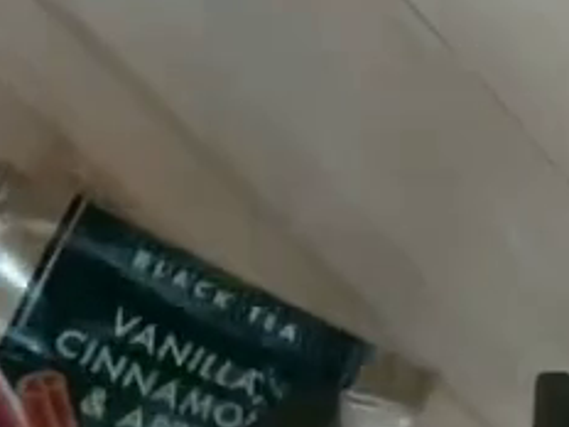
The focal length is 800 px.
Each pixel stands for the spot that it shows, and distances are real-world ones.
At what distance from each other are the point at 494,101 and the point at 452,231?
18mm

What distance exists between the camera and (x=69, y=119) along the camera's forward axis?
10.4cm

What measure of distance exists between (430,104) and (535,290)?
0.101 ft

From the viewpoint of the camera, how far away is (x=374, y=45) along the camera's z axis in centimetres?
10.0

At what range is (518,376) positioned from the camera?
4.47 inches

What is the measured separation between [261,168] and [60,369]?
3.9 centimetres

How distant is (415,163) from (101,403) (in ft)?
0.18

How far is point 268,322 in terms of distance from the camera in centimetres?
10.8

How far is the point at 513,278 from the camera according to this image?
109 mm

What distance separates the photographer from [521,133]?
4.02 inches

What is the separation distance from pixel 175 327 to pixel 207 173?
0.02 metres

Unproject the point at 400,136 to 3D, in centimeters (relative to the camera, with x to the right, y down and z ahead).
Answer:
(1.5, -1.0, 10.3)

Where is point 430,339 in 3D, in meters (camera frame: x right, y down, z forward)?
(0.021, 0.018, 0.112)

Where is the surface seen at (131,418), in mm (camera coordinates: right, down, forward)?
(-21, 28, 111)

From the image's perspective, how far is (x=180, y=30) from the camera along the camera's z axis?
0.329 ft

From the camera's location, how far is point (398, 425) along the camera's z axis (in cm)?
11.7

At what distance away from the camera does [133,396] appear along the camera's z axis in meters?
0.11
